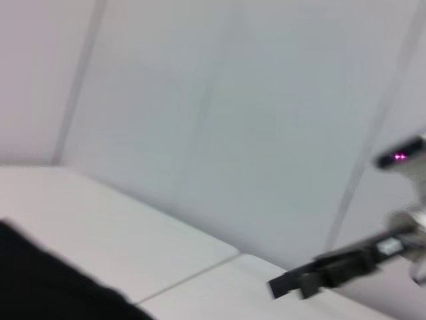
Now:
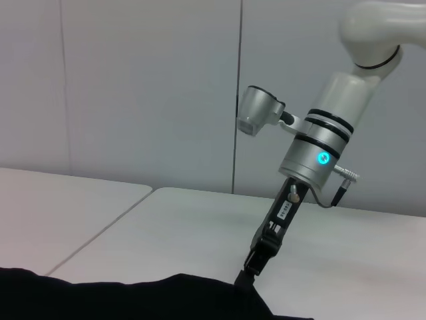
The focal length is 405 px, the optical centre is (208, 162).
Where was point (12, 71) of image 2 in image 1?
[144, 113]
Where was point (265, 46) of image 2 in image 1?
[383, 147]
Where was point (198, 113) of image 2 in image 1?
[298, 192]
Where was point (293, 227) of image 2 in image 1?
out of view
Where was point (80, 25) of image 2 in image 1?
[214, 88]
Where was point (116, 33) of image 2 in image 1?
[243, 103]
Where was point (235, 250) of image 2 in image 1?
out of view
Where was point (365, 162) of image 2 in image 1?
out of view
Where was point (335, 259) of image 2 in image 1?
out of view
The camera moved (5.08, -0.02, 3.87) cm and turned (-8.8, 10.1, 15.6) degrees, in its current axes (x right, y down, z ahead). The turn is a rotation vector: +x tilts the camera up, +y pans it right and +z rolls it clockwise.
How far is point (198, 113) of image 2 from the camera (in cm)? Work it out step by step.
In image 1: (298, 192)
Lens distortion: small
Without the rotation = (298, 192) rotated by (8.8, -10.1, -15.6) degrees = (222, 115)
Parallax in x = 222 − 198 = 24 px
Pixels from centre = 222 − 208 = 14 px
Depth = (focal length × move right − pixels from centre × move ahead) / parallax = (405 × 5.08 − 14 × 3.87) / 24 = (2057.4 − 54.18) / 24 = 2003.22 / 24 = 83.5 cm
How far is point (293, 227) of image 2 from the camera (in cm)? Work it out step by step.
In image 1: out of view, so can't triangulate
Depth by eye ≈ 69.3 cm
